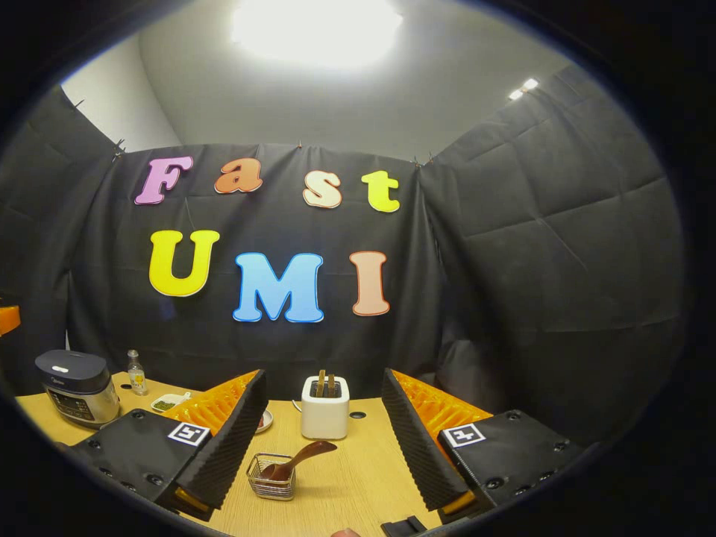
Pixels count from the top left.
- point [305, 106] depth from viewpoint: 1964 mm
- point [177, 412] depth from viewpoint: 64 mm
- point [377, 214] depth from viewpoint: 1207 mm
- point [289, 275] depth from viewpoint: 979 mm
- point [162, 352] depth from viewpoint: 697 mm
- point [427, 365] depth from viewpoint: 1032 mm
